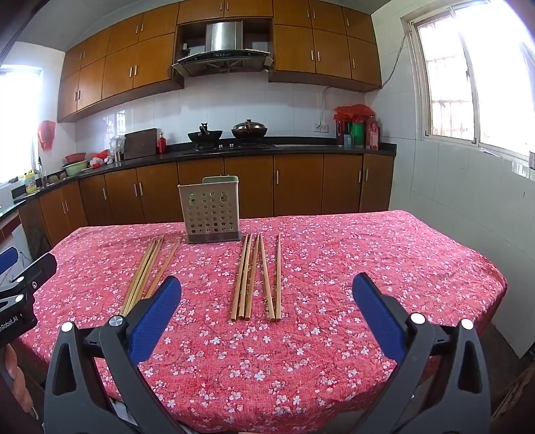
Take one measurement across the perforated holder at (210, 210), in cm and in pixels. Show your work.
Actual span ~ 12.8 cm
Opposite edges: (182, 211), (238, 208)
Span in pixels = sqrt((238 - 182)**2 + (211 - 208)**2) = 56 px
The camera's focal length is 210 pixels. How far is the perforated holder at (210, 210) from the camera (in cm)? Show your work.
Distance from the camera = focal length * actual span / span in pixels = 210 * 12.8 / 56 = 48.0 cm
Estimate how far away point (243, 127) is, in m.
1.634
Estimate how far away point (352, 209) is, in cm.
180.6
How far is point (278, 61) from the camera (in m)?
1.435
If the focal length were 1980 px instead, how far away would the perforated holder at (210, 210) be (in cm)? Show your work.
Distance from the camera = focal length * actual span / span in pixels = 1980 * 12.8 / 56 = 452.6 cm
